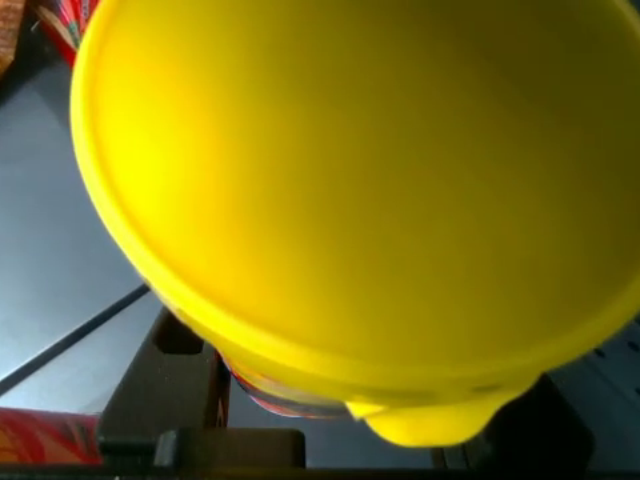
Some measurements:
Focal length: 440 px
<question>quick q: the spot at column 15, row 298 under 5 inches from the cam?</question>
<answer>no</answer>
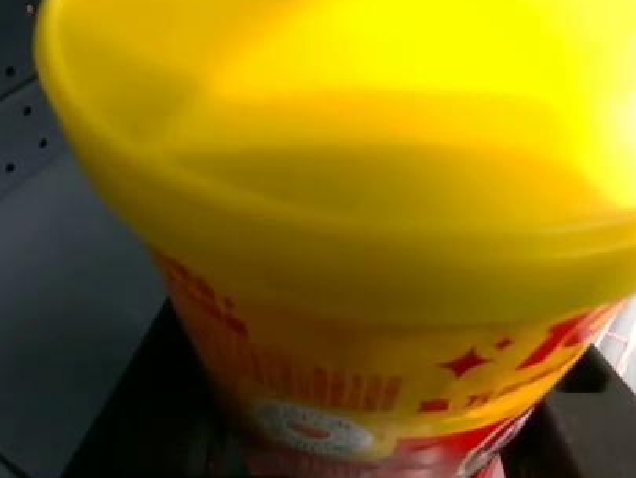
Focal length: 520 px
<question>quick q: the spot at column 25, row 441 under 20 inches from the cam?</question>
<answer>yes</answer>
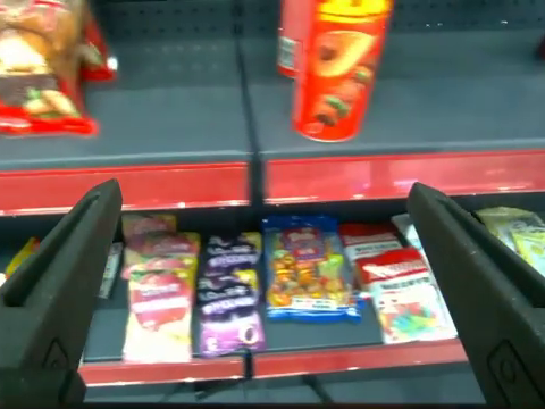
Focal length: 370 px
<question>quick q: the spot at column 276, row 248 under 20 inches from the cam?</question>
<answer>no</answer>
